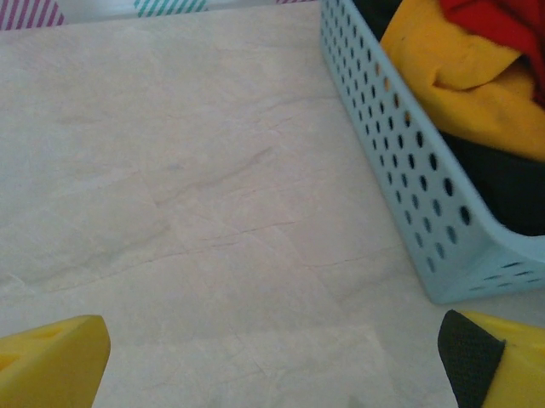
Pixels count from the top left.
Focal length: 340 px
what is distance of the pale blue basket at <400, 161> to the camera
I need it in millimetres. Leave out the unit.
187

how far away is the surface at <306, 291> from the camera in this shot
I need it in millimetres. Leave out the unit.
191

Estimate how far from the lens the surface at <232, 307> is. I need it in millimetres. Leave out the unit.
188

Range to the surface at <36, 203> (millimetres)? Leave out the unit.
240

